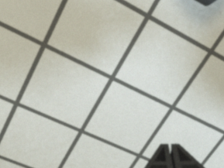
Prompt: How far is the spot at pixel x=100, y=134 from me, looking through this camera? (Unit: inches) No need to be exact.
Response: 8 inches

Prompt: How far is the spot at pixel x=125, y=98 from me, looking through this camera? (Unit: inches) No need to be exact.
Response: 8 inches

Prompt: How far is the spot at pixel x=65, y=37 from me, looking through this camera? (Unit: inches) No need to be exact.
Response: 7 inches

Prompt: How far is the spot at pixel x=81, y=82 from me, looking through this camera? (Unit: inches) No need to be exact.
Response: 8 inches

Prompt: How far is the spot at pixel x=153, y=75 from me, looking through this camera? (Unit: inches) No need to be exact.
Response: 8 inches

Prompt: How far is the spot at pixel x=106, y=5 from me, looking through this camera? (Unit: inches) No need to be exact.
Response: 7 inches

